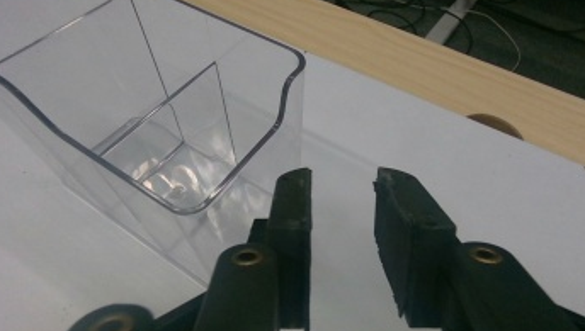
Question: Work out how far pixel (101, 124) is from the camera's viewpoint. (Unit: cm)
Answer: Approximately 22.4 cm.

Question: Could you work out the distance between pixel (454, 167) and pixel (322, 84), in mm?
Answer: It comes to 104 mm.

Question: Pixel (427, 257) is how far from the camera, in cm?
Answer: Somewhere near 7.4 cm.

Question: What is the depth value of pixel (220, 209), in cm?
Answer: It's roughly 11.2 cm from the lens.

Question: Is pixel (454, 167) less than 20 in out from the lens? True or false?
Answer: True.

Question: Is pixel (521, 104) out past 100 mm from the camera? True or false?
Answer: True.

